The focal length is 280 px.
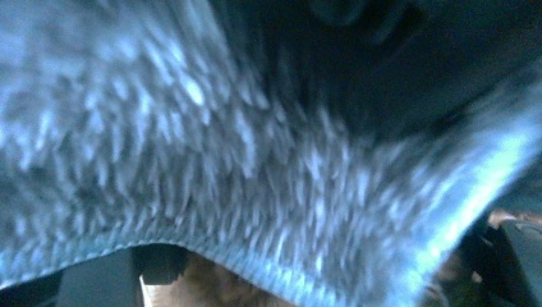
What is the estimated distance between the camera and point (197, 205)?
0.082 metres

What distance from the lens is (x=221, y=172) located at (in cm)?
8.2

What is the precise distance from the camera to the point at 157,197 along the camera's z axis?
0.080 meters

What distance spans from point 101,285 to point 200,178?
35mm

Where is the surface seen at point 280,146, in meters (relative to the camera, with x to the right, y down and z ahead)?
(0.003, -0.002, 0.082)

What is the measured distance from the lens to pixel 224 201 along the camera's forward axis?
82 millimetres

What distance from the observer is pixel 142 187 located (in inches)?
3.12

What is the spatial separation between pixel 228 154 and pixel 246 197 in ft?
0.045

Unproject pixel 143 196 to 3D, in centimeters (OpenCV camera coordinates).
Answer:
(-3.6, 1.2, 7.9)

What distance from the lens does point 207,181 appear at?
0.082m

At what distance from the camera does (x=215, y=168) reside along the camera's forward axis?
0.082m

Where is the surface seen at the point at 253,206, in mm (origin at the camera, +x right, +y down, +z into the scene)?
(-5, 16, 82)

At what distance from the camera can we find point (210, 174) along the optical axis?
3.23 inches

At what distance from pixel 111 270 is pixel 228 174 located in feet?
0.120

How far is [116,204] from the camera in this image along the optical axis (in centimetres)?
7.7
